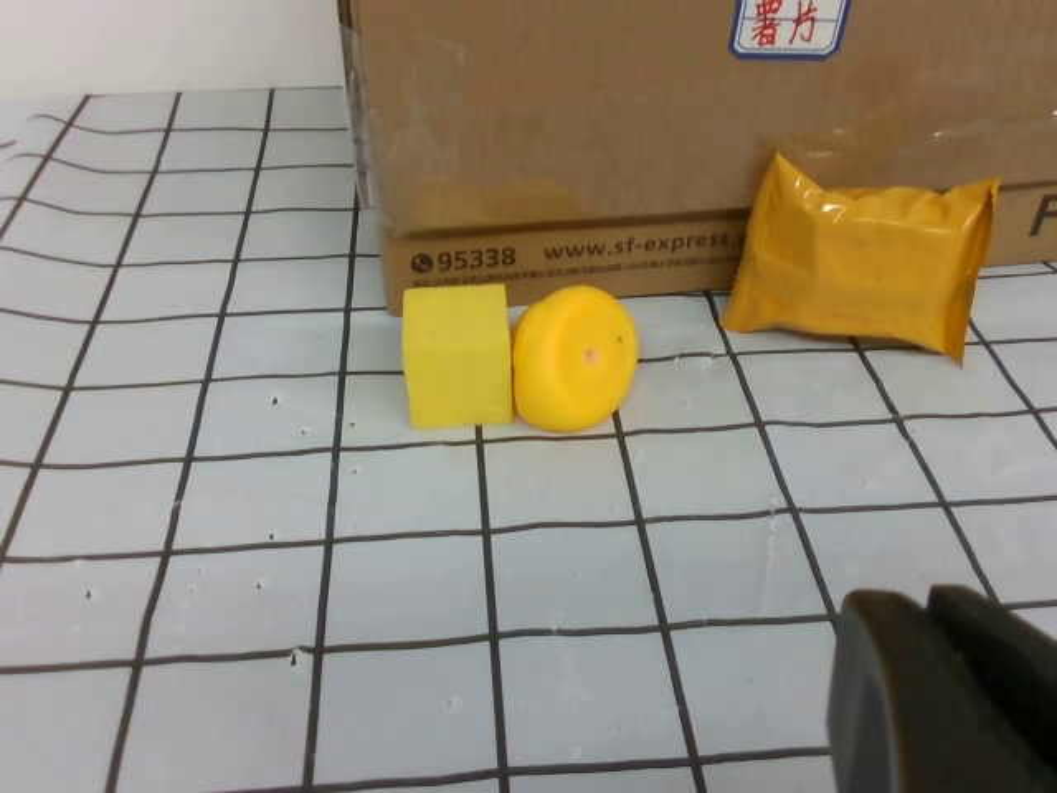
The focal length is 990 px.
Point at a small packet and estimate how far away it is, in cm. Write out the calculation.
Pixel: (862, 251)
Edges: (851, 336), (871, 188)
Size in the image = sqrt((871 - 851)^2 + (336 - 188)^2) = 149 px
Real size ≈ 5.4 cm
Depth = focal length * real size / size in the image = 990 * 5.4 / 149 = 35.9 cm
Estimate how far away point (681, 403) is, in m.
0.355
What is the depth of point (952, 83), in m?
0.352
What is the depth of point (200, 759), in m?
0.254
